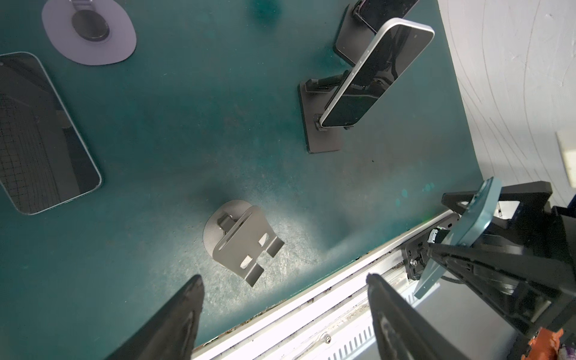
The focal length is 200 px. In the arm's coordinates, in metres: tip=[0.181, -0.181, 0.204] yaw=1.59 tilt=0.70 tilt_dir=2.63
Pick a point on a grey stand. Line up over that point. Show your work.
Grey stand: pixel (238, 233)
Going straight down, the gripper lands at: (238, 244)
Gap right in the image ≈ -0.001 m
Gap up in the image ≈ 0.010 m
Image right, in the arm's axes = (cos(yaw), sin(yaw)) = (cos(1.59), sin(1.59)) = (-0.019, 1.000)
Image up, in the arm's axes = (-sin(yaw), cos(yaw)) = (-1.000, -0.019)
Move = gap right · image right + gap up · image up = -0.001 · (-0.019, 1.000) + 0.010 · (-1.000, -0.019) = (-0.010, -0.001) m
New position = tip + move = (0.181, -0.181) + (-0.010, -0.001) = (0.171, -0.182) m
Length of the move = √((-0.010)² + (-0.001)²) = 0.010 m
Already lined up (within 0.02 m)? 0.010 < 0.02, so yes
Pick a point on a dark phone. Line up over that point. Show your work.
Dark phone: pixel (373, 11)
Going straight down, the gripper lands at: (238, 244)
Gap right in the image ≈ 0.222 m
Gap up in the image ≈ 0.335 m
Image right, in the arm's axes = (cos(yaw), sin(yaw)) = (cos(1.59), sin(1.59)) = (-0.019, 1.000)
Image up, in the arm's axes = (-sin(yaw), cos(yaw)) = (-1.000, -0.019)
Move = gap right · image right + gap up · image up = 0.222 · (-0.019, 1.000) + 0.335 · (-1.000, -0.019) = (-0.339, 0.216) m
New position = tip + move = (0.181, -0.181) + (-0.339, 0.216) = (-0.158, 0.035) m
Length of the move = √((-0.339)² + 0.216²) = 0.402 m
Already lined up (within 0.02 m)? 0.402 ≥ 0.02, so no
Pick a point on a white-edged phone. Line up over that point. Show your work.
White-edged phone: pixel (403, 38)
Going straight down, the gripper lands at: (238, 244)
Gap right in the image ≈ 0.146 m
Gap up in the image ≈ 0.190 m
Image right, in the arm's axes = (cos(yaw), sin(yaw)) = (cos(1.59), sin(1.59)) = (-0.019, 1.000)
Image up, in the arm's axes = (-sin(yaw), cos(yaw)) = (-1.000, -0.019)
Move = gap right · image right + gap up · image up = 0.146 · (-0.019, 1.000) + 0.190 · (-1.000, -0.019) = (-0.193, 0.142) m
New position = tip + move = (0.181, -0.181) + (-0.193, 0.142) = (-0.012, -0.039) m
Length of the move = √((-0.193)² + 0.142²) = 0.240 m
Already lined up (within 0.02 m)? 0.240 ≥ 0.02, so no
